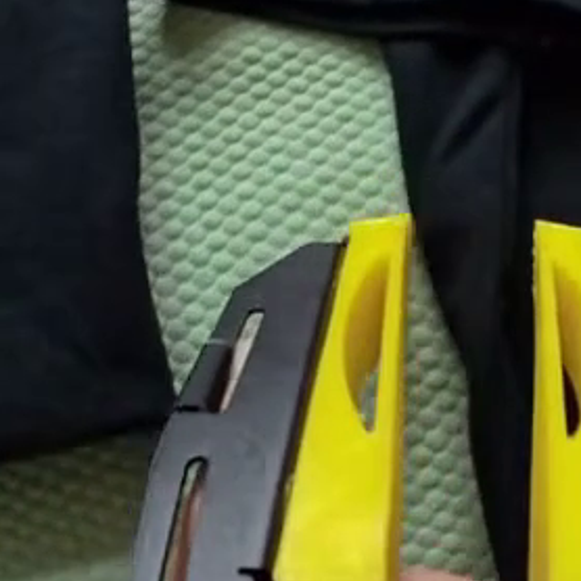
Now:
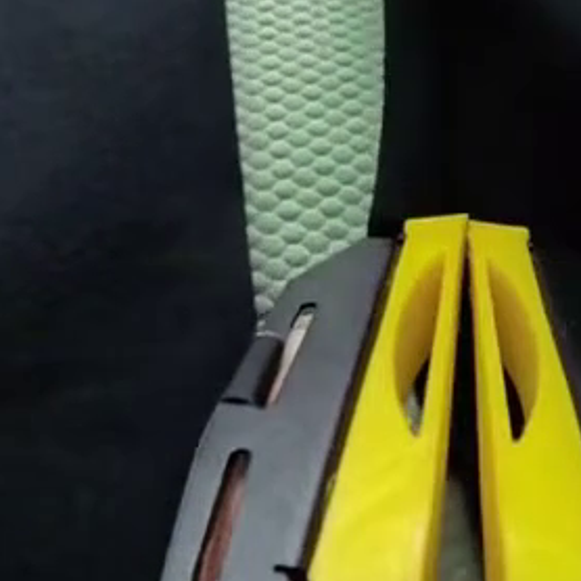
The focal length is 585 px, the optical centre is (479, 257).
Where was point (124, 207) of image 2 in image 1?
out of view
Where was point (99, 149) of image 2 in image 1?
out of view
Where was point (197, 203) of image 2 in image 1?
out of view
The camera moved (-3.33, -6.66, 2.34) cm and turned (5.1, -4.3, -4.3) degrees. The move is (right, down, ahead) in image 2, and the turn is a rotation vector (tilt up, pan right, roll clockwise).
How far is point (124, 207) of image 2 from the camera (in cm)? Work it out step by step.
In image 1: out of view, so can't triangulate
Depth: about 12.7 cm
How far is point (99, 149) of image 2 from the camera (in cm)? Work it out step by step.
In image 1: out of view, so can't triangulate
Depth: about 12.9 cm
